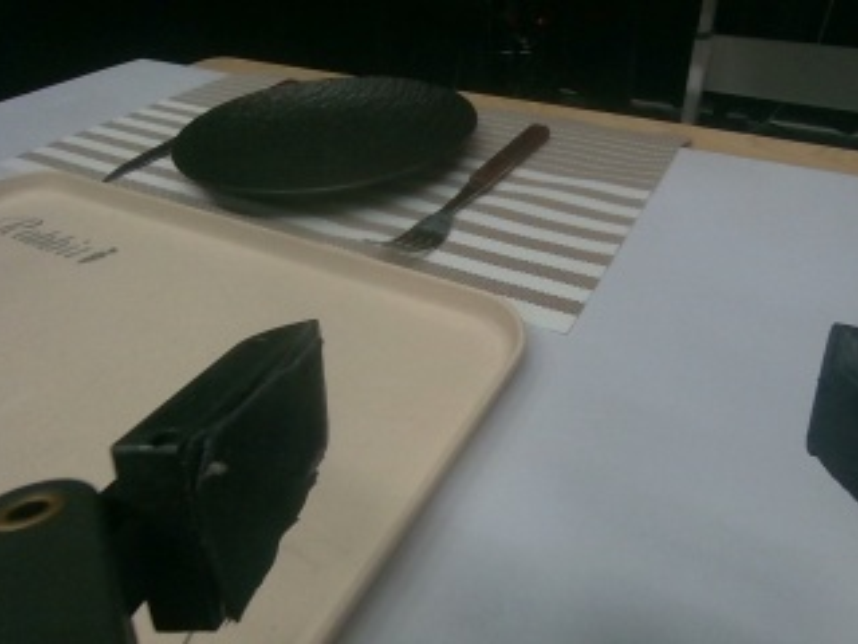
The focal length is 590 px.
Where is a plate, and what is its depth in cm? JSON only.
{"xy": [315, 138], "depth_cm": 42.9}
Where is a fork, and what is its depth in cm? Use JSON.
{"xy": [427, 234], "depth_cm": 33.3}
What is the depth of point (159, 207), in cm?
34.9
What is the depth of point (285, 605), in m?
0.17
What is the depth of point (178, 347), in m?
0.26
